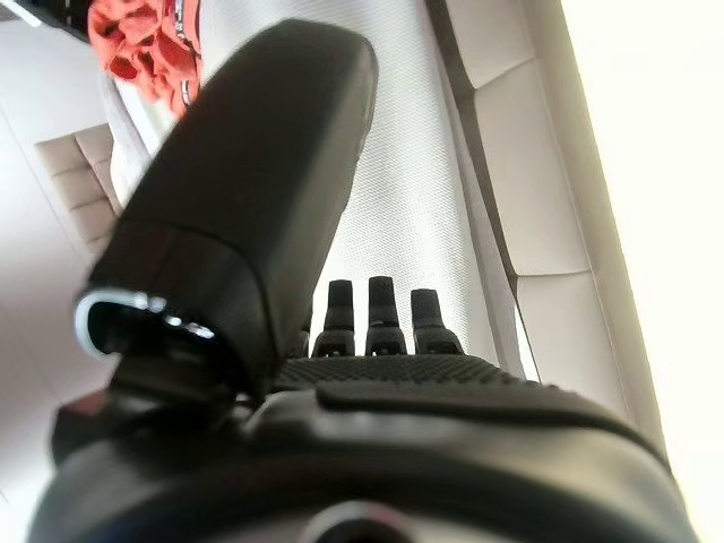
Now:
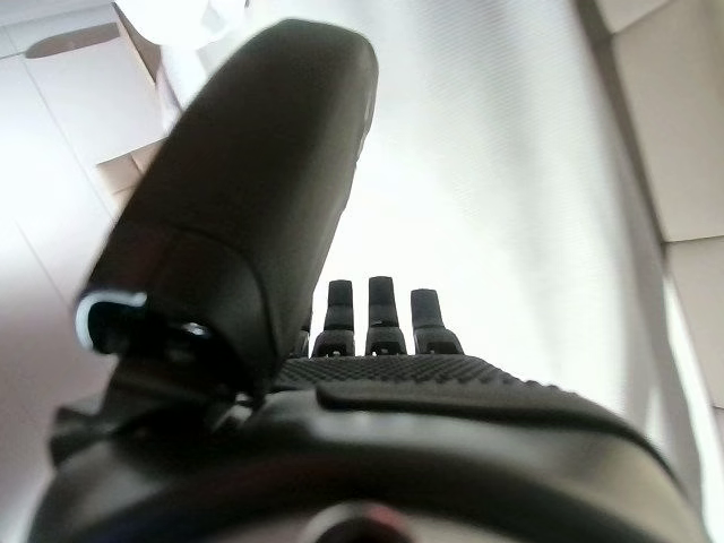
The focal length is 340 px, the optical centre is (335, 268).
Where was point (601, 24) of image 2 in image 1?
[463, 80]
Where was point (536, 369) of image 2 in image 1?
hidden
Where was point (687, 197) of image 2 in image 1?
[530, 239]
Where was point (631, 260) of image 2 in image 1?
[480, 289]
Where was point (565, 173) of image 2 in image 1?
[421, 211]
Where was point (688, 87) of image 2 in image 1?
[528, 147]
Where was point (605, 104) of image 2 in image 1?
[458, 155]
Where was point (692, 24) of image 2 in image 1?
[532, 93]
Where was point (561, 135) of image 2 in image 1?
[419, 178]
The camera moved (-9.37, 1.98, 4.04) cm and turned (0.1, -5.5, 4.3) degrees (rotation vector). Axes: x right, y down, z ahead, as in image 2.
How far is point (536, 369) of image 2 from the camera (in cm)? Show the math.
In image 1: hidden, so can't triangulate
Depth ≈ 40.4 cm
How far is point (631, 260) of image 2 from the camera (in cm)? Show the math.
In image 1: (480, 289)
Lens distortion: small
With the camera's turn undone = (480, 289) rotated by (-0.1, 5.5, -4.3) degrees = (522, 278)
Parallax in x = 522 − 631 = -109 px
Pixels from centre = 522 − 335 = 187 px
Depth = (focal length × move right − pixels from centre × move ahead) / parallax = (340 × (-9.37) − 187 × 4.04) / (-109) = (-3185.8 − 755.48) / (-109) = -3941.28 / (-109) = 36.2 cm
